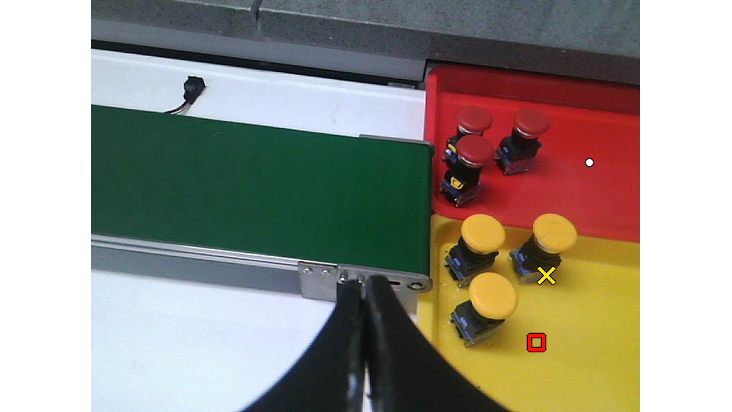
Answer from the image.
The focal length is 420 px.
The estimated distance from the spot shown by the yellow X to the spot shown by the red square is 0.07 m.
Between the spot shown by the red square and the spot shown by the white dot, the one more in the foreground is the spot shown by the red square.
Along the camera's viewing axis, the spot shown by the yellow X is 0.42 m out.
